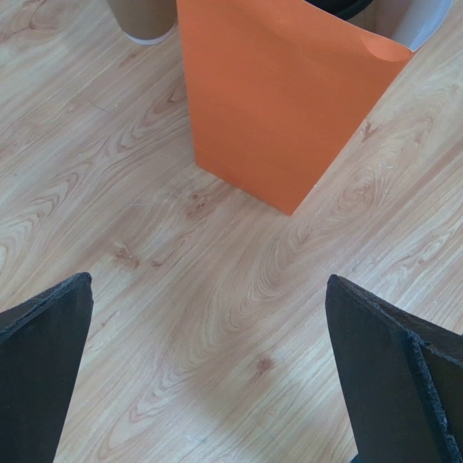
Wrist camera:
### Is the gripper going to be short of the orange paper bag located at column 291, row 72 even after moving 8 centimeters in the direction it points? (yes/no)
Yes.

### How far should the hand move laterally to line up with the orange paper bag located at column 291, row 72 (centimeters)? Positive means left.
-4

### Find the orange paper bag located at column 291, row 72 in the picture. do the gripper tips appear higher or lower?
Lower.

